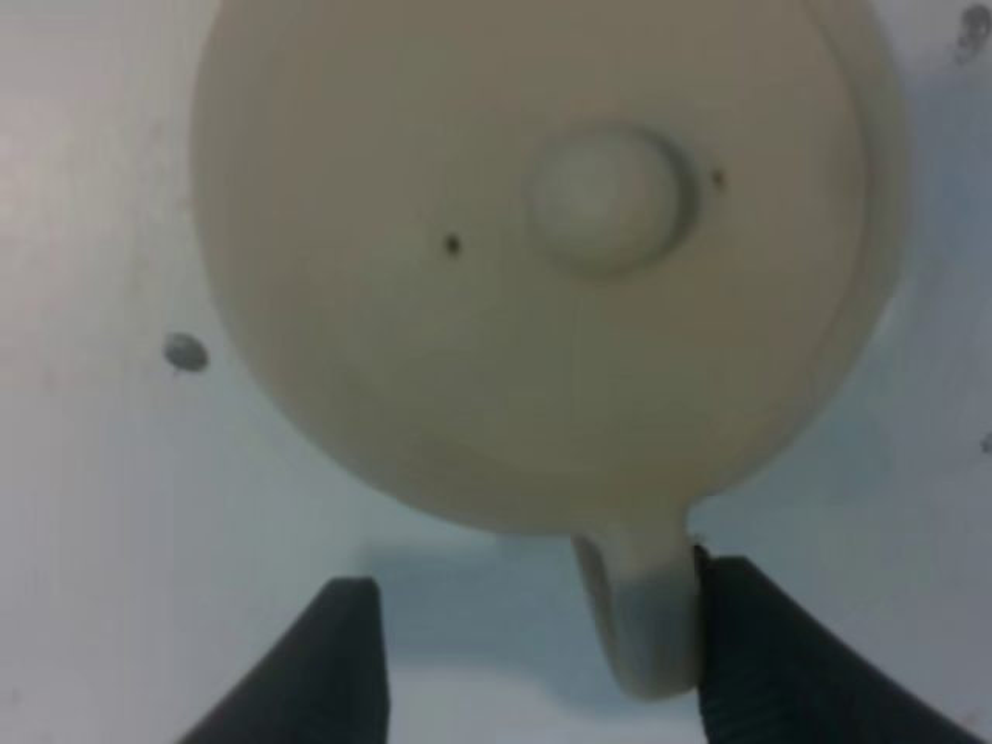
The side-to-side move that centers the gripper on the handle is 0.7 in to the right.
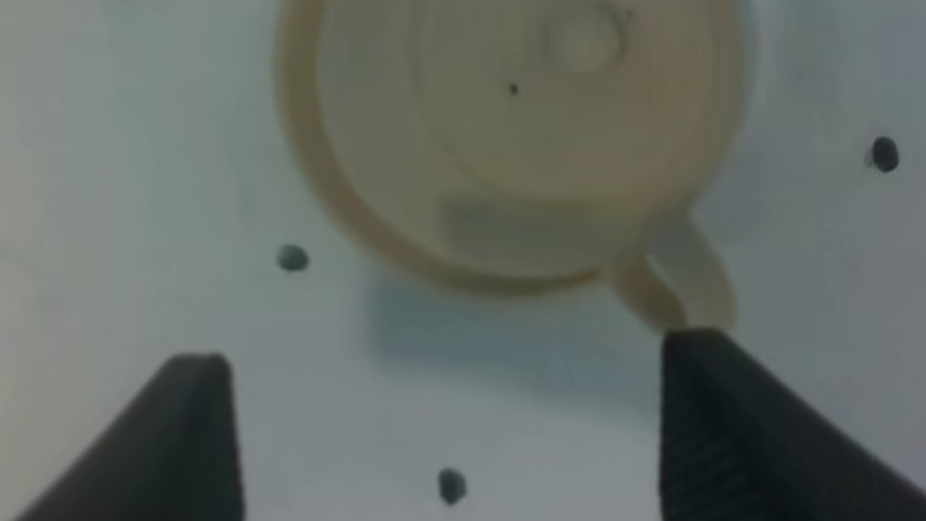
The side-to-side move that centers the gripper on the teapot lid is 0.9 in to the right.
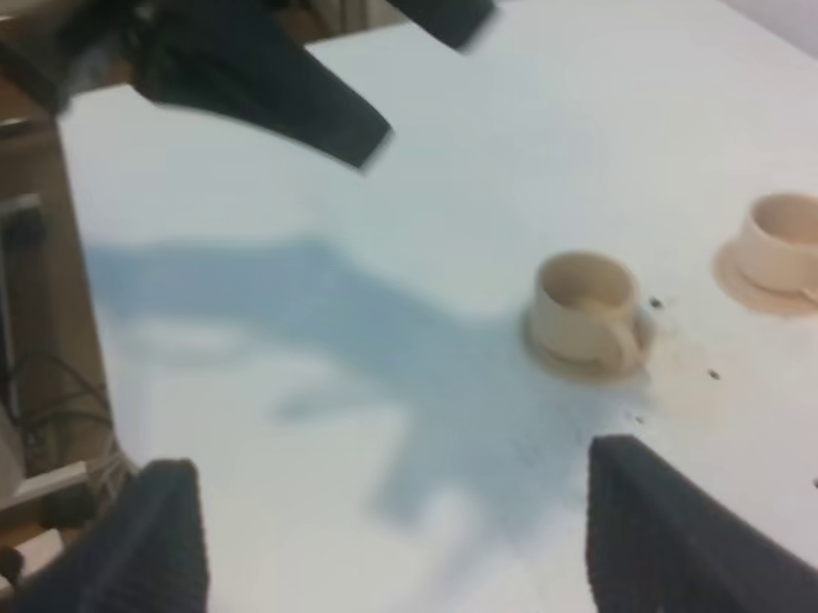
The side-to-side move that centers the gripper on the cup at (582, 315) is 4.9 in to the right.
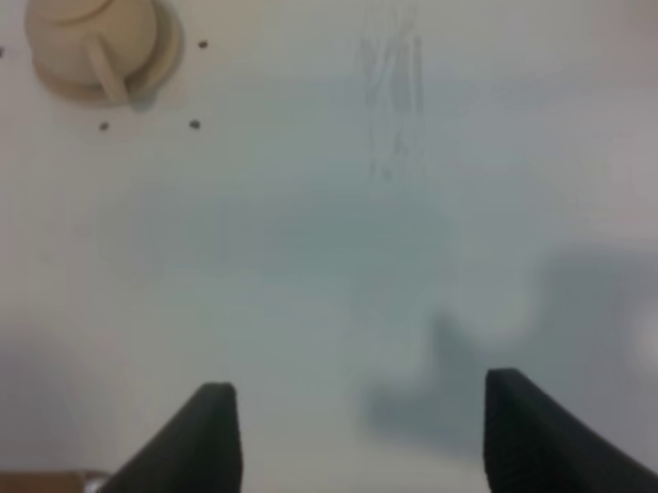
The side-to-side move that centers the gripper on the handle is 5.5 in to the left.
